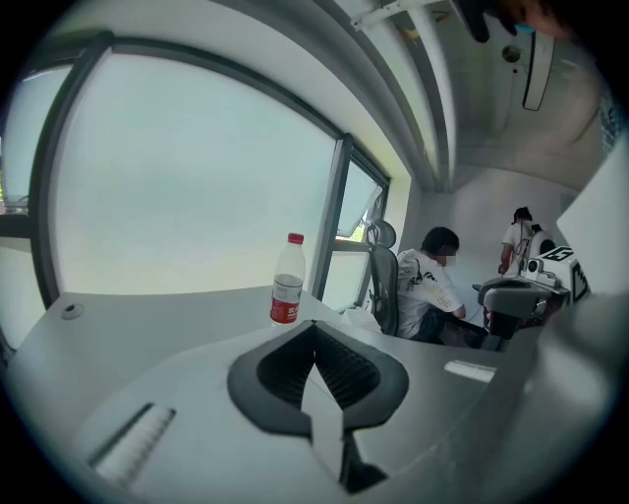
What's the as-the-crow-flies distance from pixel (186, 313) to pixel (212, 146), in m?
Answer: 0.707
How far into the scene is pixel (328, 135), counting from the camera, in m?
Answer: 0.973
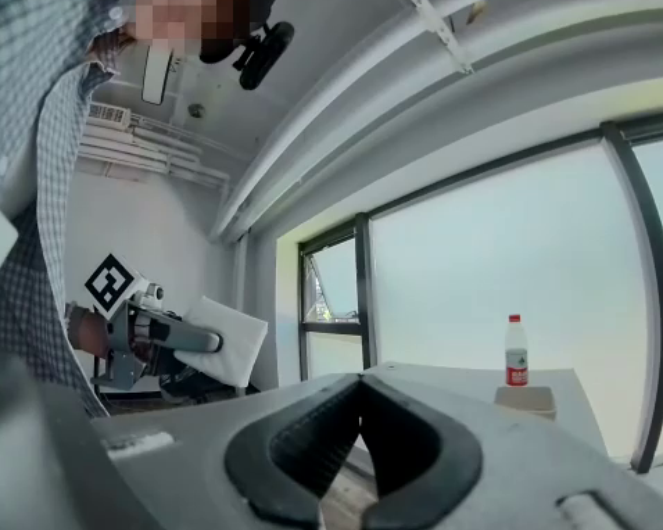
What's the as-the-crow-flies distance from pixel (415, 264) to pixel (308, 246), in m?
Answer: 1.166
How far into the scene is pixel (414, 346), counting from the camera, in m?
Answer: 1.206
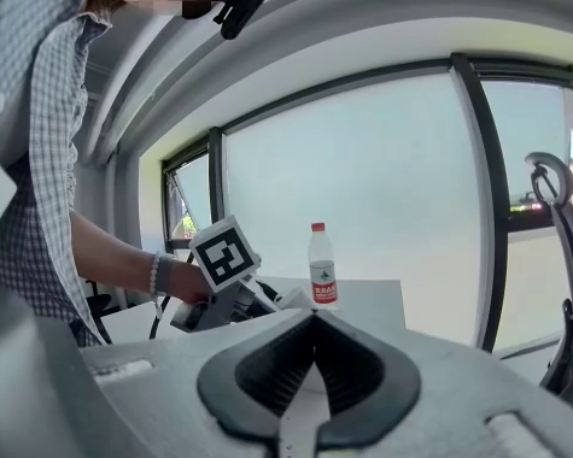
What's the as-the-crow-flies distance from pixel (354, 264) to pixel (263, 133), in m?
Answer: 1.029
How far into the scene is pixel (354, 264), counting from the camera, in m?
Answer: 0.950
